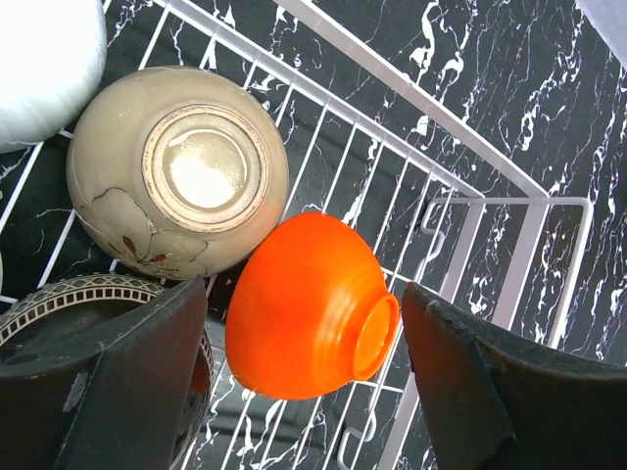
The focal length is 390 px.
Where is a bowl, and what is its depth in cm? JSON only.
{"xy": [312, 317], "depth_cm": 18.2}
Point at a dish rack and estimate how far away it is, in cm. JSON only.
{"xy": [429, 210], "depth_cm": 35.6}
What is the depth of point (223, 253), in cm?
17.8
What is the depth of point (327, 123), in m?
0.304
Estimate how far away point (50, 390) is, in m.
0.060
